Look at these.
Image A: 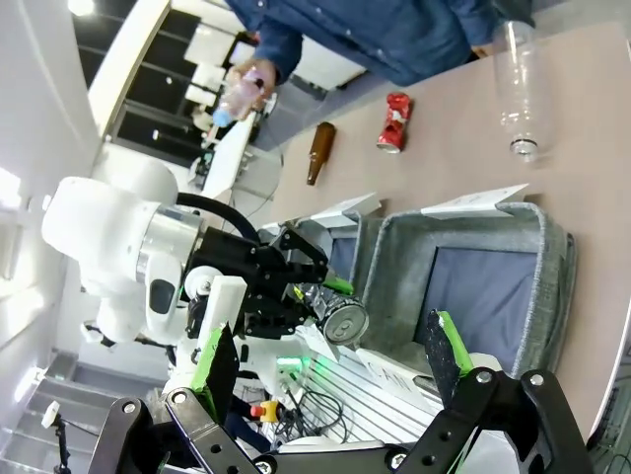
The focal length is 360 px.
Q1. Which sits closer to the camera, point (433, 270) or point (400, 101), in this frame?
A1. Point (433, 270).

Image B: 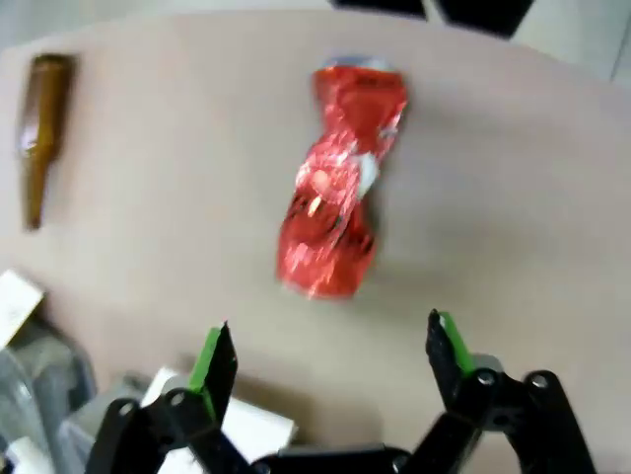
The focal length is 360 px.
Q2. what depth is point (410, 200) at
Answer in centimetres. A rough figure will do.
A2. 21 centimetres.

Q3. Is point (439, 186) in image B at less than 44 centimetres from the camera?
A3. Yes.

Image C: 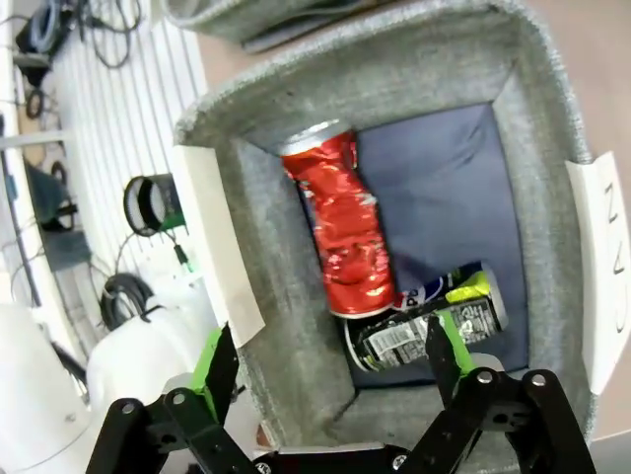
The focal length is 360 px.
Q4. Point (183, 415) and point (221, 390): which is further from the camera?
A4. Point (221, 390).

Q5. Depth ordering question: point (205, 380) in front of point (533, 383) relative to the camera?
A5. No.

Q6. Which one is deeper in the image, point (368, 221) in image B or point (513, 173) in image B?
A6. Point (368, 221) in image B.

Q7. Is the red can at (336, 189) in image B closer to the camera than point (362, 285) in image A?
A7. Yes.

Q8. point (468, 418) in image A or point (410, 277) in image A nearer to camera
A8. Point (468, 418) in image A.

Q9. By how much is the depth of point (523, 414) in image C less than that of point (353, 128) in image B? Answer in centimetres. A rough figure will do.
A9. 11 centimetres.

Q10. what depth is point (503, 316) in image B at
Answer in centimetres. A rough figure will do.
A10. 19 centimetres.

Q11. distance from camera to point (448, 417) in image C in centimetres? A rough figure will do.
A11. 8 centimetres.

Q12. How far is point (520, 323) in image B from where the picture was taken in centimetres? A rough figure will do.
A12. 18 centimetres.

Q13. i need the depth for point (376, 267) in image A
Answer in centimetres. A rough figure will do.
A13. 54 centimetres.

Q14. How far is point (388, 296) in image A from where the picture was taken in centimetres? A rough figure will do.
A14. 55 centimetres.

